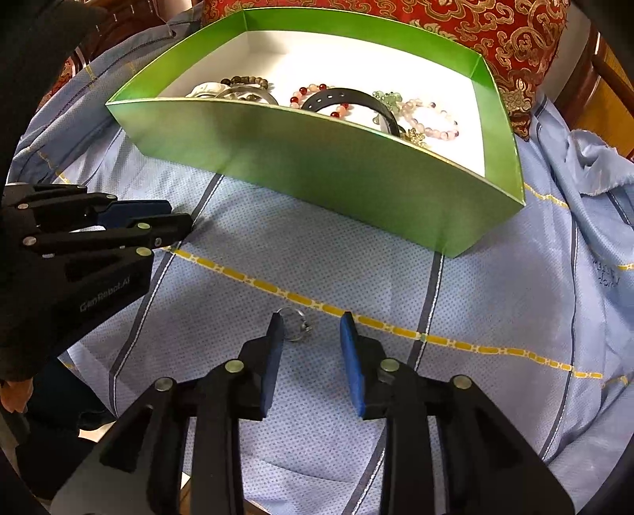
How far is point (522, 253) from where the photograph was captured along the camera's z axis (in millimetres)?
129

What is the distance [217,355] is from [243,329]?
0.020 m

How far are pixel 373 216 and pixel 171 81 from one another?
0.693 feet

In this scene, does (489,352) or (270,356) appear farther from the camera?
(489,352)

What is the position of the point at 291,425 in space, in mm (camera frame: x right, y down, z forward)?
(-11, 84, 101)

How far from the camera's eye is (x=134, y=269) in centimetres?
8.1

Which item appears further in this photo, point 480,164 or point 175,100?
point 480,164

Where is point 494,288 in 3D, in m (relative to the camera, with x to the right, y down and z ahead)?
(0.115, 0.019, 0.122)

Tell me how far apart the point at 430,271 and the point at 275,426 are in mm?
119

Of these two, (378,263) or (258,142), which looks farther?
(378,263)

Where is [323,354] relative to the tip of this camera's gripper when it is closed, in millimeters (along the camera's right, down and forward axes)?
(4, 11, -15)

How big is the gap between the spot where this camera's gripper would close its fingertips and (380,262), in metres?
0.050

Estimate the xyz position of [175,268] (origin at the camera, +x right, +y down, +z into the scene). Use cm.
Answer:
(-8.2, 0.6, 13.0)

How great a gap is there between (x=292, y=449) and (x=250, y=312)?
0.077 meters

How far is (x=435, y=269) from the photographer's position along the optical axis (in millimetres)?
128

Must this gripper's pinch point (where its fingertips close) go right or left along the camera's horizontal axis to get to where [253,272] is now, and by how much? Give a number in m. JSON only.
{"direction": "left", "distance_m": 0.033}

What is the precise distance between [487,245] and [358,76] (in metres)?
0.195

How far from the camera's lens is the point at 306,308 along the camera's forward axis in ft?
0.402

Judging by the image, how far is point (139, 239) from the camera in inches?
3.92

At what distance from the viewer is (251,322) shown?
0.120 m

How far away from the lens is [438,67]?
16.0 cm

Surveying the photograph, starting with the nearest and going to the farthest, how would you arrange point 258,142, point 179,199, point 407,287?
point 258,142
point 407,287
point 179,199

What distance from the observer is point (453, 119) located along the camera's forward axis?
17.1cm

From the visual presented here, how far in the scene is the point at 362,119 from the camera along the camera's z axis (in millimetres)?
167

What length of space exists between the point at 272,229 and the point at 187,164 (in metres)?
0.086

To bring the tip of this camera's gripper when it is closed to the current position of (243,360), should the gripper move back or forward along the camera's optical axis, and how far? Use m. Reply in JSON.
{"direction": "back", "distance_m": 0.048}

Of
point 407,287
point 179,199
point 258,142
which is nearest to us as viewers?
point 258,142
